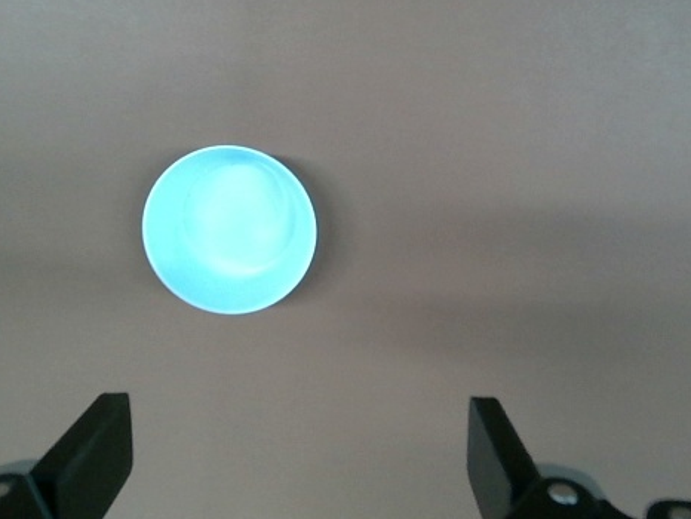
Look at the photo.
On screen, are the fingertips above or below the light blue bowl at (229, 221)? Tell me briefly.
In the picture, the fingertips are below the light blue bowl at (229, 221).
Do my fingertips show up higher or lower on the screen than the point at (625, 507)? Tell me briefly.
In the photo, the fingertips appear higher than the point at (625, 507).
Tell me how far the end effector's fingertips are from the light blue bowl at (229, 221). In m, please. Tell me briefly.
0.287 meters, roughly.
